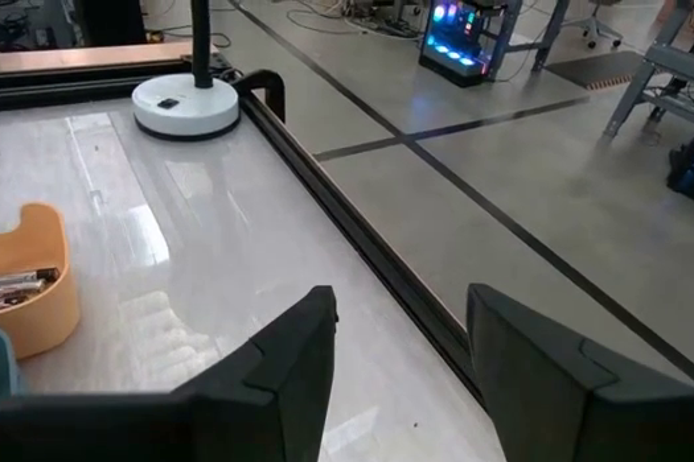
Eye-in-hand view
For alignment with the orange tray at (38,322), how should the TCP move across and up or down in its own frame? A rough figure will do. Left: 21 centimetres, down: 9 centimetres
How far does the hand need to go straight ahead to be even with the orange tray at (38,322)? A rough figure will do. ~13 centimetres
